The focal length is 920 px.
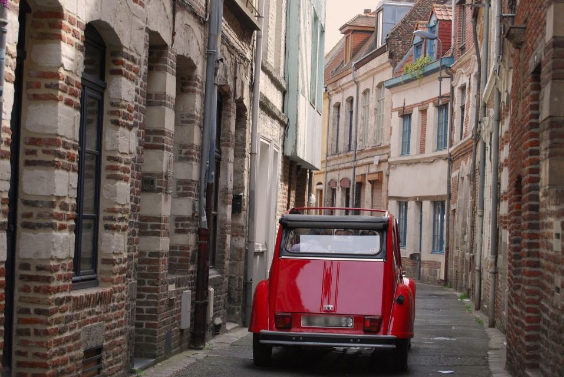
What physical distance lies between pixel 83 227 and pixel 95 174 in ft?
1.77

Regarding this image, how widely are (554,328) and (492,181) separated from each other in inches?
400

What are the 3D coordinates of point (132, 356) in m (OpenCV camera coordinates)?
(-1.55, 1.75, 9.57)

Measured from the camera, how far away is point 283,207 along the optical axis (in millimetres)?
21203

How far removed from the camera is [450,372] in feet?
35.4

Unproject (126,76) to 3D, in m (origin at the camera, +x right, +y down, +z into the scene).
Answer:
(-1.53, -1.10, 9.05)

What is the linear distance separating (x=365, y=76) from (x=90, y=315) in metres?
32.1

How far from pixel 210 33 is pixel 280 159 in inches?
305

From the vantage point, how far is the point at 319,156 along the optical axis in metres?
24.9

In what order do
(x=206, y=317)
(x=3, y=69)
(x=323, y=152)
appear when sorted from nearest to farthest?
(x=3, y=69), (x=206, y=317), (x=323, y=152)

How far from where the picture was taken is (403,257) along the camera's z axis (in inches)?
1347

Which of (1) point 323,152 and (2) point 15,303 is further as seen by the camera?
(1) point 323,152

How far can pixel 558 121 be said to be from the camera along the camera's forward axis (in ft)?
27.7

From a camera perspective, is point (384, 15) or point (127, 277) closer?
point (127, 277)

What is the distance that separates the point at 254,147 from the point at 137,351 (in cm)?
594

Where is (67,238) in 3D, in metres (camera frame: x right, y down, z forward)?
(-1.77, 0.41, 7.60)

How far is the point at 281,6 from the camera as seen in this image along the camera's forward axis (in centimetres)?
1898

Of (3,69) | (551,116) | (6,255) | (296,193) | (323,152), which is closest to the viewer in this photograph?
(3,69)

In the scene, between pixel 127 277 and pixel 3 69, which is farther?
pixel 127 277

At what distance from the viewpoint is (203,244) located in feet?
39.4

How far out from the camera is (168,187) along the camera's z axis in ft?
35.2

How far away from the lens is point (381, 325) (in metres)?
10.4

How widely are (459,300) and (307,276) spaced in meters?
13.8
